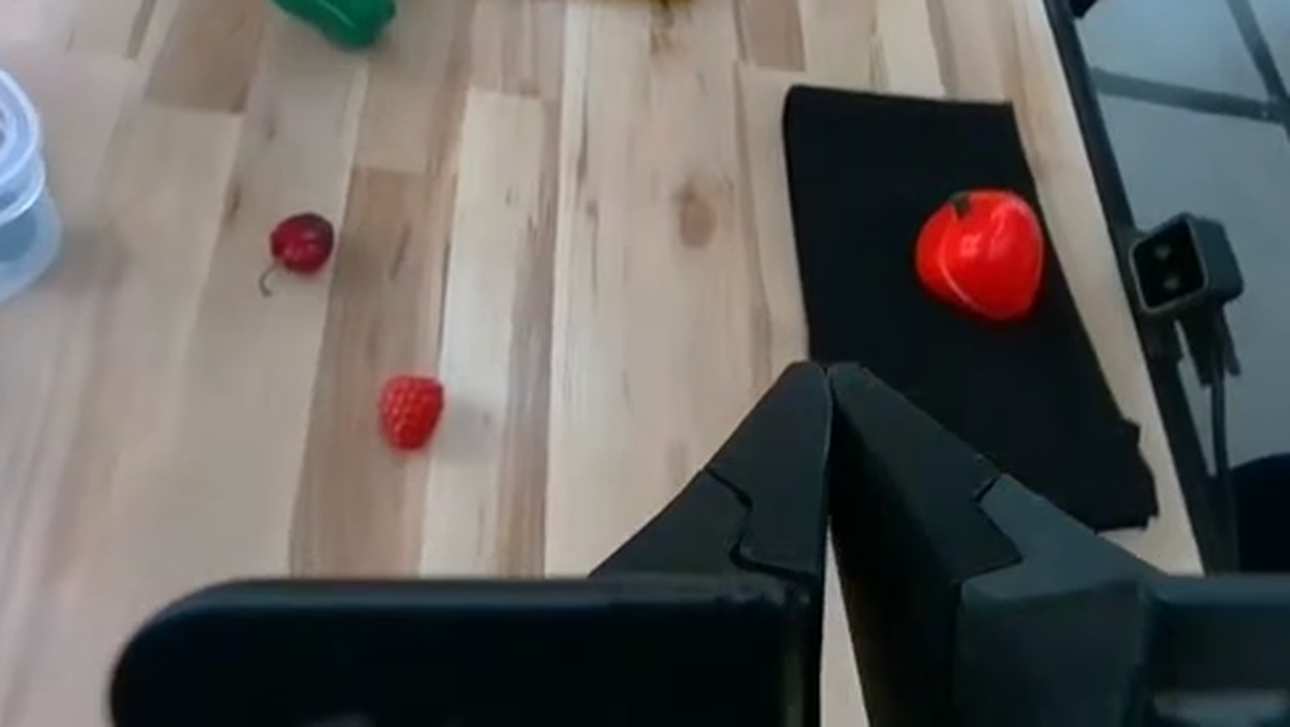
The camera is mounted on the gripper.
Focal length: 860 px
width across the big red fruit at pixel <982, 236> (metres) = 0.059
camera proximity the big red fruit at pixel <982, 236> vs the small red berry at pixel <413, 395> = small red berry
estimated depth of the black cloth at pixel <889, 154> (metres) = 0.453
